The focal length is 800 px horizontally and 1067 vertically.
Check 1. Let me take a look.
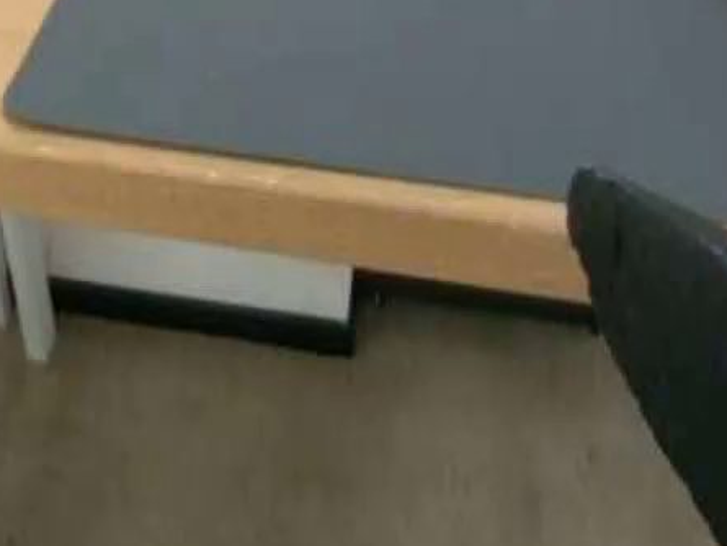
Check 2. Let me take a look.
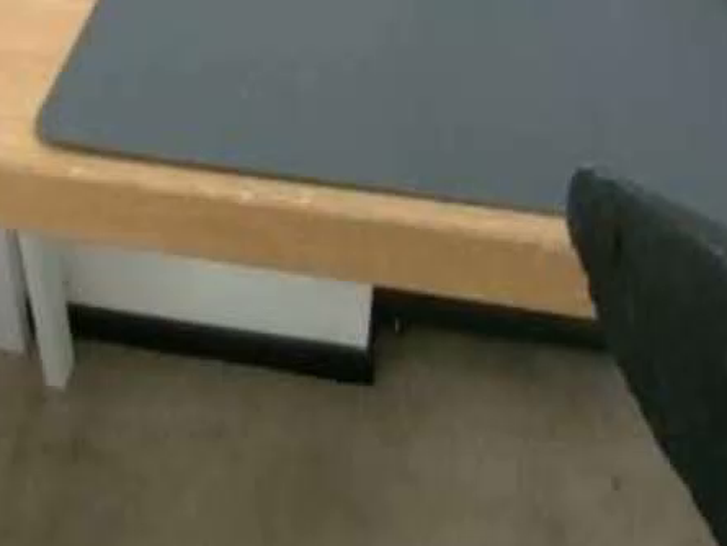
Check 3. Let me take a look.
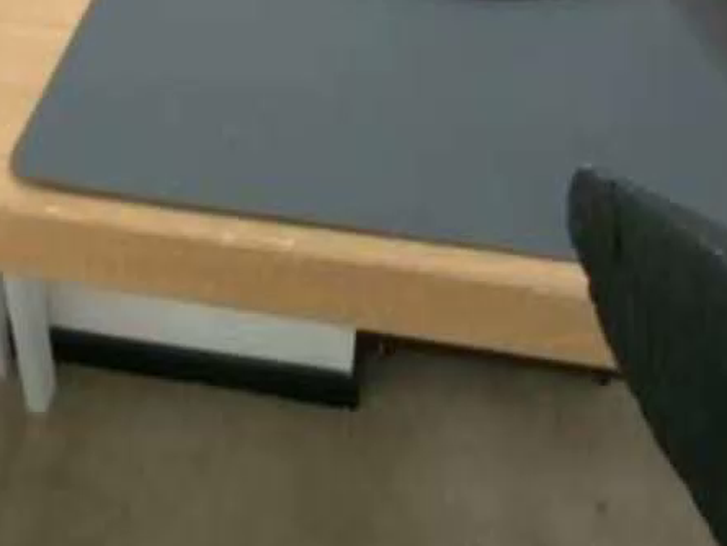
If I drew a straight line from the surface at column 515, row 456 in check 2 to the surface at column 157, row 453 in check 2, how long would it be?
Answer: It comes to 51.8 cm.
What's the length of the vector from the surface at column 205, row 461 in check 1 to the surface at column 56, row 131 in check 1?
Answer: They're about 90.8 cm apart.
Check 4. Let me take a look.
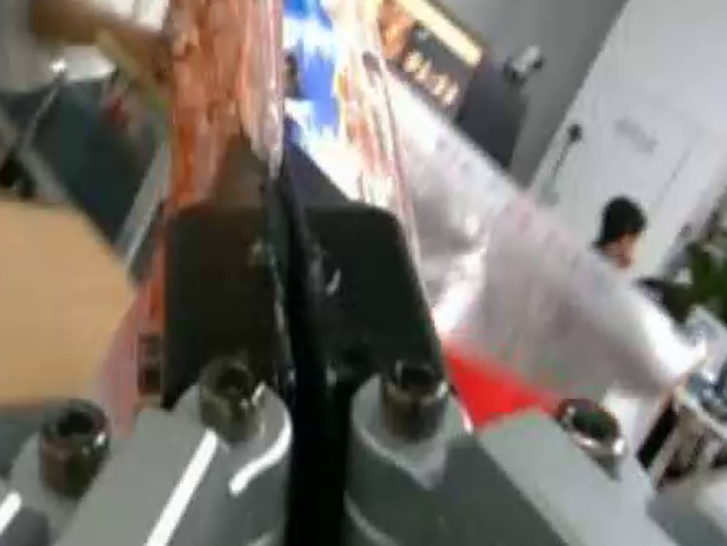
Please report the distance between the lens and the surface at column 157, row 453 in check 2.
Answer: That's 115.3 cm.
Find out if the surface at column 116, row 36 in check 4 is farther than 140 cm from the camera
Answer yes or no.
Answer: yes
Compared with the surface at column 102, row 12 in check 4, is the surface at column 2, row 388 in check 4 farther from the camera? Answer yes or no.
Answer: no
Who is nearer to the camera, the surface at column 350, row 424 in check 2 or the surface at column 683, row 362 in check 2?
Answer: The surface at column 683, row 362 in check 2.
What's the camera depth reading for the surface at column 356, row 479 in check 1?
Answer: Approximately 114.3 cm.
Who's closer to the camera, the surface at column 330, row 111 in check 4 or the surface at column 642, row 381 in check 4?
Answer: The surface at column 330, row 111 in check 4 is nearer.
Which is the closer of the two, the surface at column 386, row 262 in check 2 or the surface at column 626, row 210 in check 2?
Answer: The surface at column 626, row 210 in check 2 is in front.
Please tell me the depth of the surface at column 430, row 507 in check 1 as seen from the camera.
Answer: Somewhere near 113.2 cm.
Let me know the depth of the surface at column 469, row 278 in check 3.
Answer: Its depth is about 25.7 cm.
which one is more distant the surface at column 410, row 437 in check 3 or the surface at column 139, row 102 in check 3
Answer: I'd go with the surface at column 410, row 437 in check 3.
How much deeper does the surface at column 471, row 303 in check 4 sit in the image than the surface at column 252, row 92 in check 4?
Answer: The surface at column 471, row 303 in check 4 sits 50.8 cm further back.
